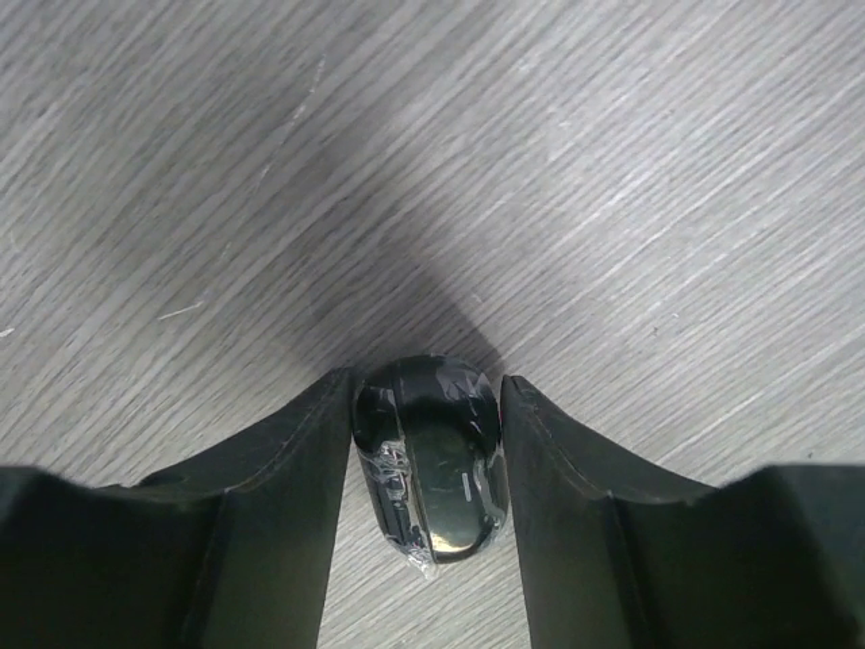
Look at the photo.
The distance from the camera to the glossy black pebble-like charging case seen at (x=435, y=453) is 13.5cm.
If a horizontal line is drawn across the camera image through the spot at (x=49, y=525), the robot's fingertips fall above it.
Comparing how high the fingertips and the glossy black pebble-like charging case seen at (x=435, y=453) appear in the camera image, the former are higher.
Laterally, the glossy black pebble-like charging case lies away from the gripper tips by 0.3cm to the right.
